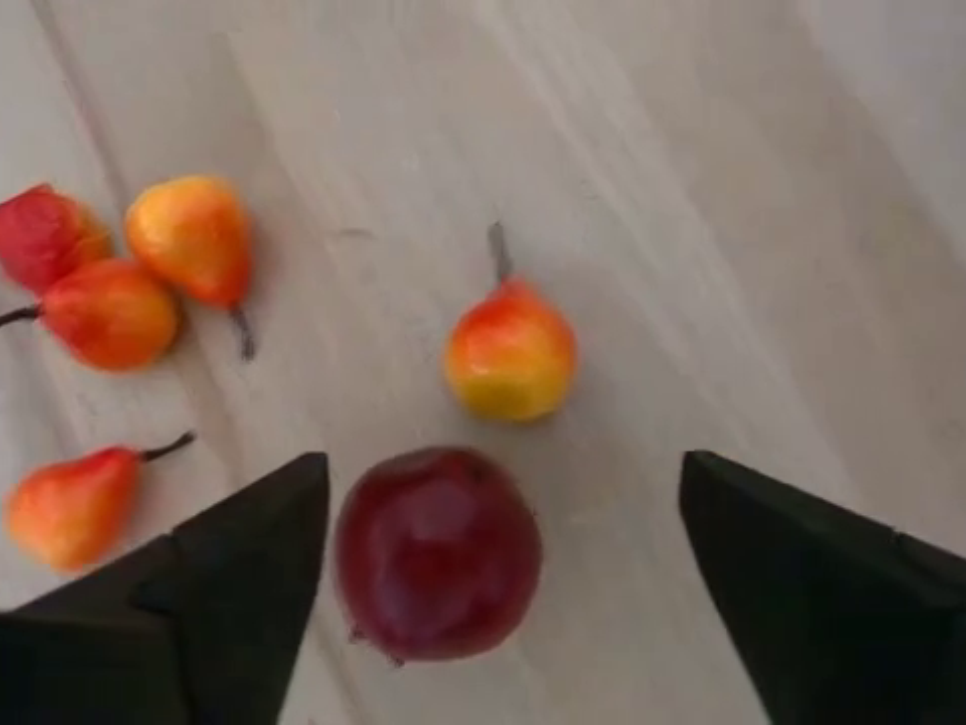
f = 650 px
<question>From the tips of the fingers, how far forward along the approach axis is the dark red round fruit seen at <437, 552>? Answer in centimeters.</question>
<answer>Approximately 1.4 cm.</answer>
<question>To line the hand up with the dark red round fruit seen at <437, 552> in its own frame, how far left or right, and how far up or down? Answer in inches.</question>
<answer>Move the gripper 0.4 in left and 1.0 in down.</answer>
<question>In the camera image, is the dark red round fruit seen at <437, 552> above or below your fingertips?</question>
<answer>The dark red round fruit seen at <437, 552> appears below the fingertips in the camera image.</answer>
